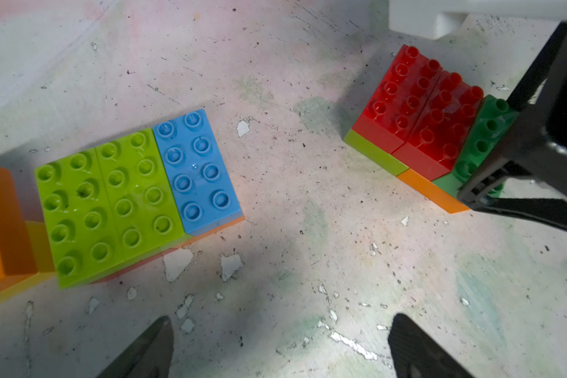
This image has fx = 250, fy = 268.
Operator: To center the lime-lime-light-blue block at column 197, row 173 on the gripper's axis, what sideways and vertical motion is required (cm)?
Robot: left by 5 centimetres and up by 3 centimetres
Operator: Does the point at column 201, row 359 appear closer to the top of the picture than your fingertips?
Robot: no
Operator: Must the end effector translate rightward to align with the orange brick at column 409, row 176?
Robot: yes
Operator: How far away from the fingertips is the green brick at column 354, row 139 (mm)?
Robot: about 126 millimetres
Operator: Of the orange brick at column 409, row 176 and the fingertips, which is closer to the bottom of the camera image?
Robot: the fingertips
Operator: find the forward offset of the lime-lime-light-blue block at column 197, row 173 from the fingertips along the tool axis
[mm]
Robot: about 63 millimetres
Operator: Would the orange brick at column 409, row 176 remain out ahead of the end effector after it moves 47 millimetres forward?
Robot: yes
